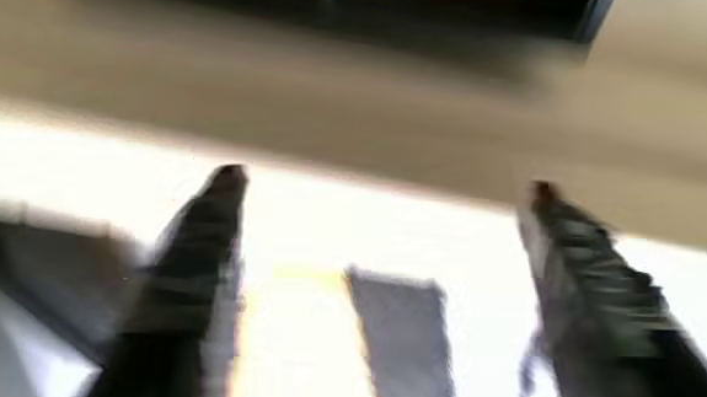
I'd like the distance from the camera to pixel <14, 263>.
Approximately 42.6 cm
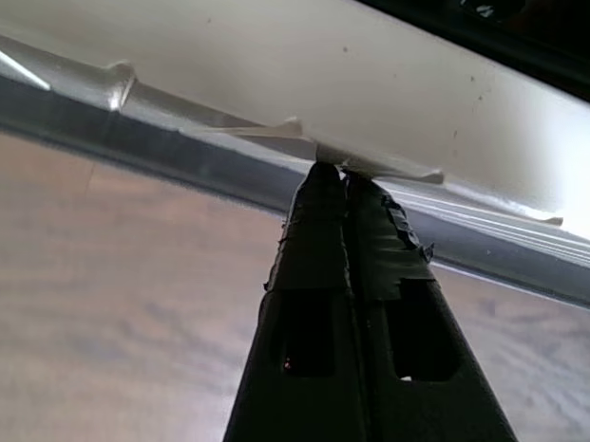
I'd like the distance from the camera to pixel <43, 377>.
Approximately 48.1 cm
